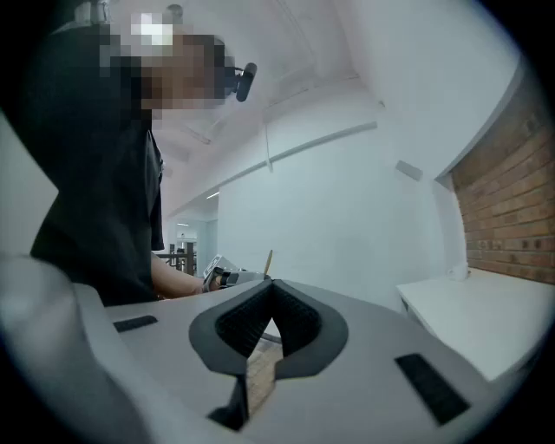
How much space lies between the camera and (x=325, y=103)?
119.3cm

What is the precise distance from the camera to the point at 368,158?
1.00 meters

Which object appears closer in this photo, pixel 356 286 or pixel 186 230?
pixel 356 286

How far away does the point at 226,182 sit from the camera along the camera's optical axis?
5.974ft

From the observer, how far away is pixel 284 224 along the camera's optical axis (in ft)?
4.31

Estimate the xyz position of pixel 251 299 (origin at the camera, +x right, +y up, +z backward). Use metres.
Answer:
(-0.017, -0.052, -0.076)

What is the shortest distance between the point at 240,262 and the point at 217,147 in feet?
6.41

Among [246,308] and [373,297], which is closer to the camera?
[246,308]

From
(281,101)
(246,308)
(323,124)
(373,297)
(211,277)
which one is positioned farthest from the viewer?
(281,101)

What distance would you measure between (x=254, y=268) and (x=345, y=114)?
6.499 feet

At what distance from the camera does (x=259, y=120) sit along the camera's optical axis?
1.63 metres

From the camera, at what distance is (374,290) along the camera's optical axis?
2.806ft

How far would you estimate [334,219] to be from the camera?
1.09 m

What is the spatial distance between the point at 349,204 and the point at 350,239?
0.31m

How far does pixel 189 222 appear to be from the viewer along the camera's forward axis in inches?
112.15

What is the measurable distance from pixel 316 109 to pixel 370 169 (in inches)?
37.92

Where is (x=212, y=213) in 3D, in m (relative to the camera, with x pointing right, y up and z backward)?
(-1.394, 0.116, -2.650)

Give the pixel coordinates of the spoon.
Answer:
(269, 259)
